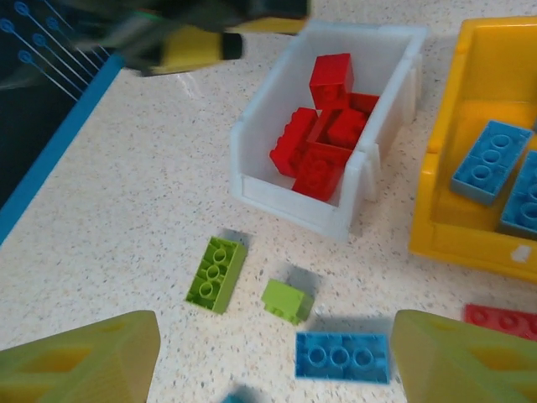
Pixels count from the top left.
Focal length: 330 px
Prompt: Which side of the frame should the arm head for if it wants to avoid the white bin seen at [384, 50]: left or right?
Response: left

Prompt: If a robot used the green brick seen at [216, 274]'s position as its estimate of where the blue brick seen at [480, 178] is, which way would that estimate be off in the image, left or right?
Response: left

